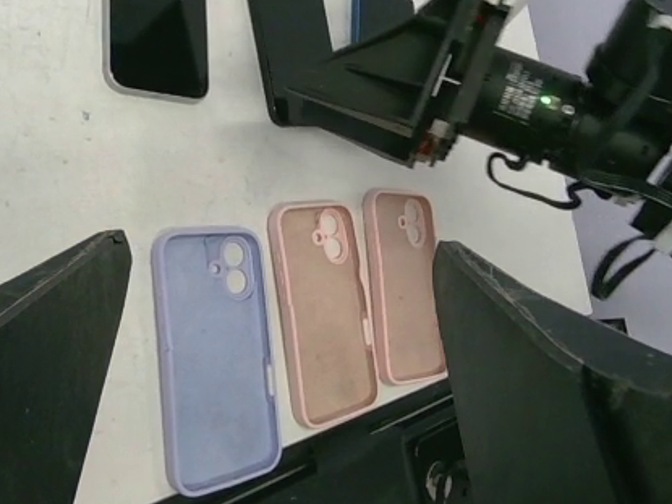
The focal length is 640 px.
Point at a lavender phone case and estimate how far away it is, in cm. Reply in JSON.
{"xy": [222, 435], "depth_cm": 38.2}
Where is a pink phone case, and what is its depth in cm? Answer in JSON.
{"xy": [326, 326], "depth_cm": 45.0}
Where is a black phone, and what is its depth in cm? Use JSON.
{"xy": [157, 54], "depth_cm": 40.0}
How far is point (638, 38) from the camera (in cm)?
29.8
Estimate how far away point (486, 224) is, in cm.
61.4
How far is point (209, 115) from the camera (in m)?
0.424
